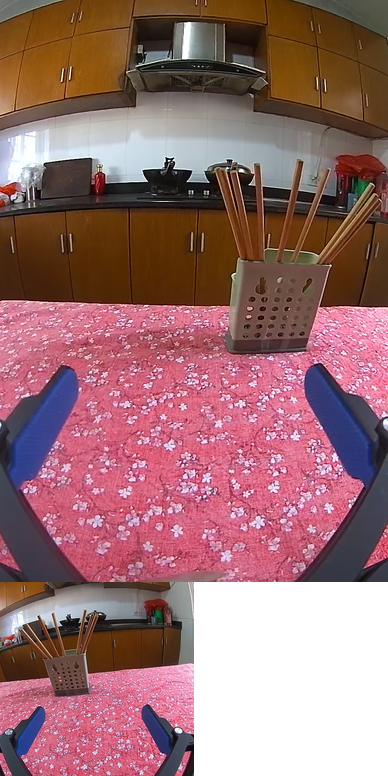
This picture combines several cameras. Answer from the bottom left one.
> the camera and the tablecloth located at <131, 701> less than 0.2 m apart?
no
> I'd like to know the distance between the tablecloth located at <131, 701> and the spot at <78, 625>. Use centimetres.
159.9 cm
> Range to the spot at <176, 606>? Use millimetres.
1269 mm
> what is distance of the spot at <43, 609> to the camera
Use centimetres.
167.4 cm
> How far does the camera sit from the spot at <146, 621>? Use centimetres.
184.6 cm
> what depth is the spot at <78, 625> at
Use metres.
1.619 m
